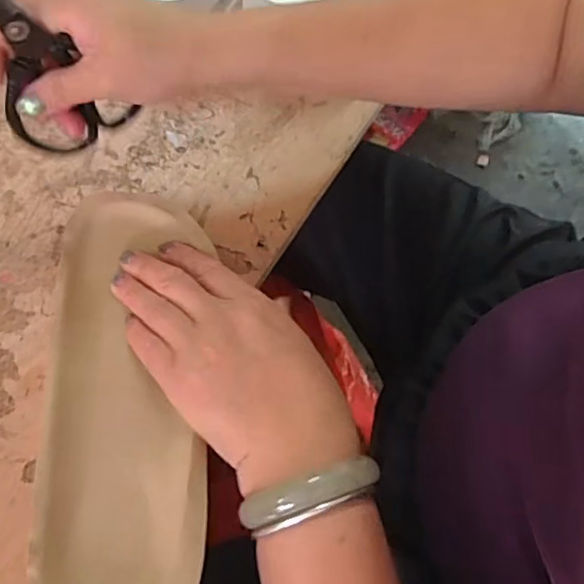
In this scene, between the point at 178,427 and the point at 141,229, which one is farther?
the point at 141,229

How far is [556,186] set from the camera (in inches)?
53.34

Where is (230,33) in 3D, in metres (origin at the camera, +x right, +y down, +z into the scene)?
(-0.036, -0.145, 0.308)

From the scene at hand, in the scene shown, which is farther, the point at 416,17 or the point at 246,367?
the point at 416,17

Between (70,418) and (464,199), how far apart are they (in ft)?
1.474

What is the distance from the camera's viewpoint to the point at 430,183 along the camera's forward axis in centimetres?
61.4

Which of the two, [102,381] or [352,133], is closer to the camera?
[102,381]

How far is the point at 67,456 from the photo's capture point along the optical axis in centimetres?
28.5

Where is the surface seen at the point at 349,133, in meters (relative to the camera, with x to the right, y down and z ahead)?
(0.041, -0.122, 0.441)

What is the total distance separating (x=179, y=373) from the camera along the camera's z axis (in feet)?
0.939

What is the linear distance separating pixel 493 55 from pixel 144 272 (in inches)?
9.45

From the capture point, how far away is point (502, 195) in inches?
53.12

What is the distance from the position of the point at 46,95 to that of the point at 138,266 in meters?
0.114

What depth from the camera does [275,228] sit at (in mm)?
398

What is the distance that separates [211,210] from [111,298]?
10.2 cm

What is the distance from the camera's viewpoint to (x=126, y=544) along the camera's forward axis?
0.271 metres

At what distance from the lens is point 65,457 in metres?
0.284

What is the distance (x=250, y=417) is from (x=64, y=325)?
0.129 metres

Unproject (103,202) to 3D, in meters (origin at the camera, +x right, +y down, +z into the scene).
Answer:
(-0.126, -0.059, 0.357)

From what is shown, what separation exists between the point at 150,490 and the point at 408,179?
439mm

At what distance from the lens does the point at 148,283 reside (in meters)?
0.325

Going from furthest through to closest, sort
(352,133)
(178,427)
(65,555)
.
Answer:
(352,133)
(178,427)
(65,555)

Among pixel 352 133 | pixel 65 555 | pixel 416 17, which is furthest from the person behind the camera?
pixel 352 133
